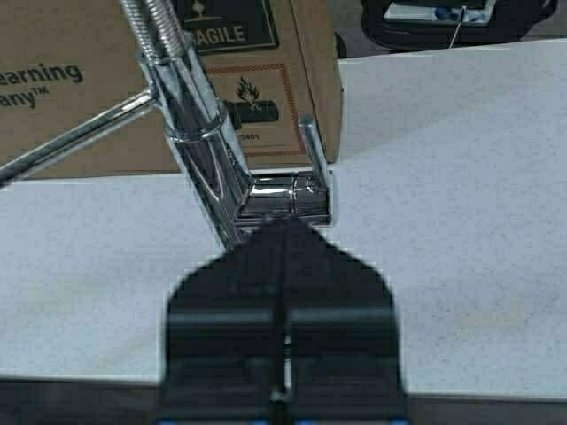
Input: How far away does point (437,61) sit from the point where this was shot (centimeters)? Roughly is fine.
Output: around 73 cm
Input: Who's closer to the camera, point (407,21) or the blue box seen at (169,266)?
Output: I don't see any blue box in this image.
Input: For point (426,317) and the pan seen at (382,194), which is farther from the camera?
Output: This image doesn't seem to have a pan in it.
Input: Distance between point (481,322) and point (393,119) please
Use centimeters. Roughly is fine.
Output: around 28 cm
